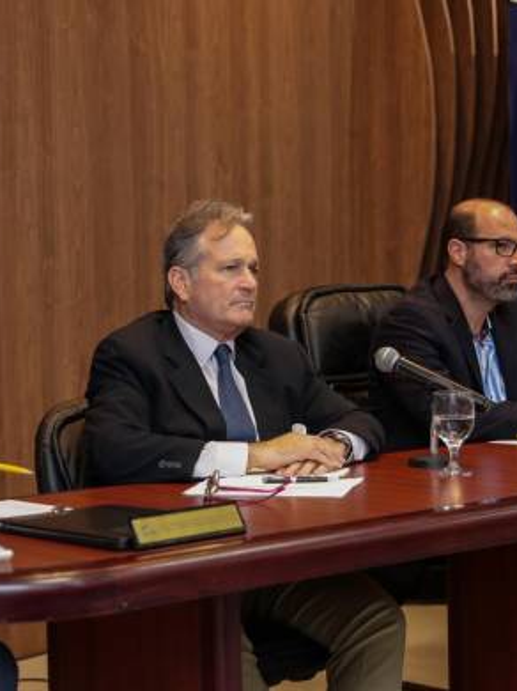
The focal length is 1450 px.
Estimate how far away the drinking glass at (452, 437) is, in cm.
262.1
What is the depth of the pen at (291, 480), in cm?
255.3
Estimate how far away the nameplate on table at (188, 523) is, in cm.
198.6
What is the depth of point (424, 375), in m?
2.854
